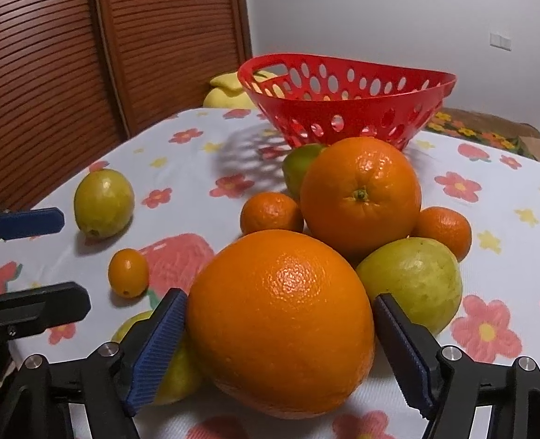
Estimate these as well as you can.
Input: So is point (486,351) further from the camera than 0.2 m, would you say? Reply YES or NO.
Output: NO.
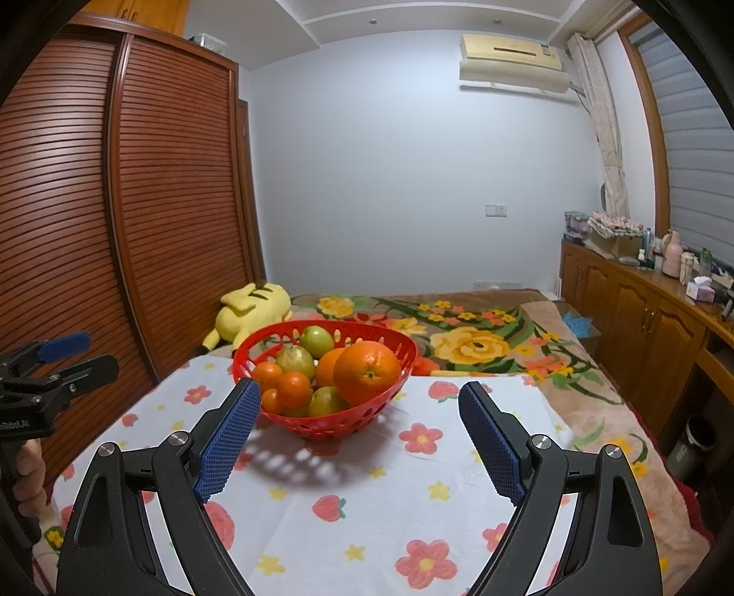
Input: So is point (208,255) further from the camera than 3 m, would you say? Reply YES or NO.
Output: NO.
